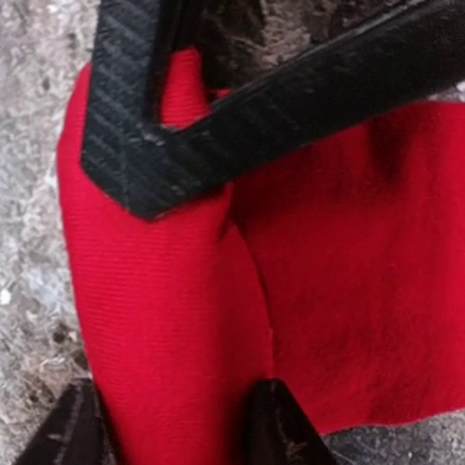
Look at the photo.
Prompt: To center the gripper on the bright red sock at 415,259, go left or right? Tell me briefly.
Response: Easy: right.

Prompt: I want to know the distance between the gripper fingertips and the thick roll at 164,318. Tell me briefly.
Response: Around 16 mm to the thick roll at 164,318.

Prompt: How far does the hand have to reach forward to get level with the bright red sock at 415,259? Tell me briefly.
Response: Still 33 mm.

